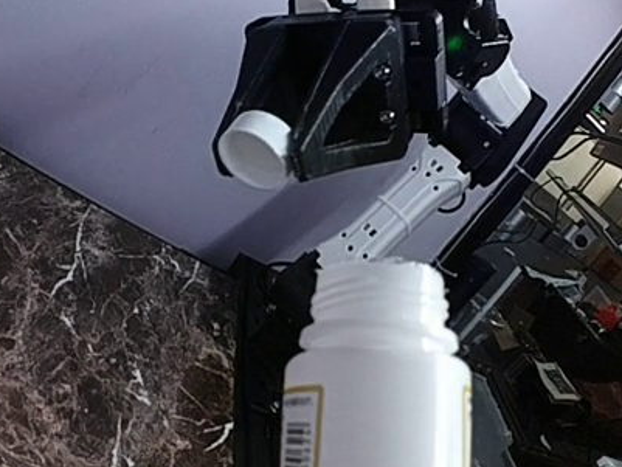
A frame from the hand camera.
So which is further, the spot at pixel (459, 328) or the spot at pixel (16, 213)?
the spot at pixel (459, 328)

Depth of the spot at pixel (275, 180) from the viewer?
about 7.5 in

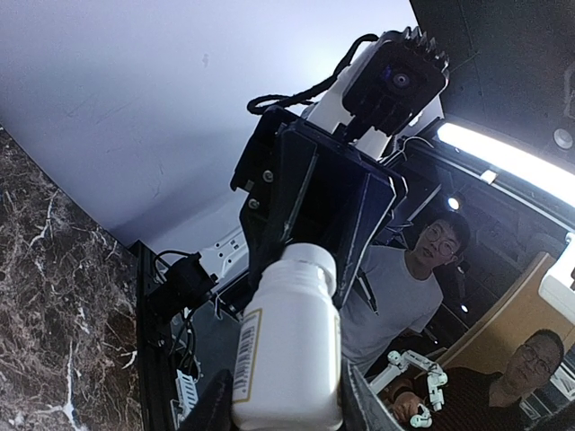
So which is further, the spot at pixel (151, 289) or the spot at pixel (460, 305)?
the spot at pixel (460, 305)

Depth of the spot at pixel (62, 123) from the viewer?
about 20.1 in

